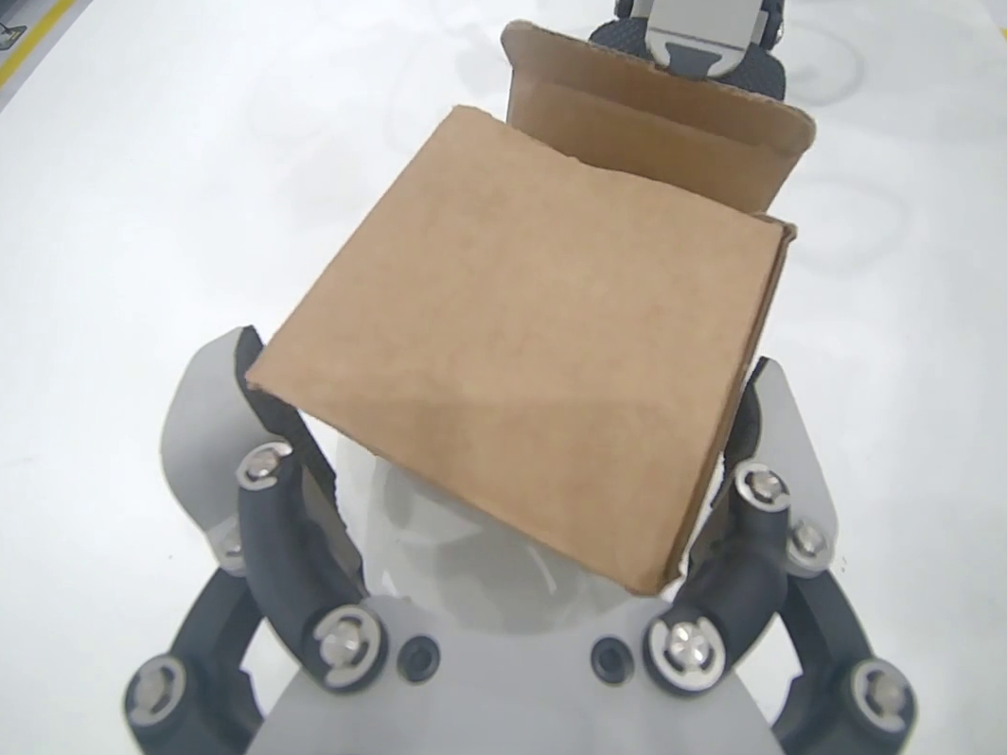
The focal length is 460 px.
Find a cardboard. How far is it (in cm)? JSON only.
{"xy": [538, 327], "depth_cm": 8.9}
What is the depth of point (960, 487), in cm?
15.2
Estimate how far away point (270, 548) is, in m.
0.069
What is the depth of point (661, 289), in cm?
9.2
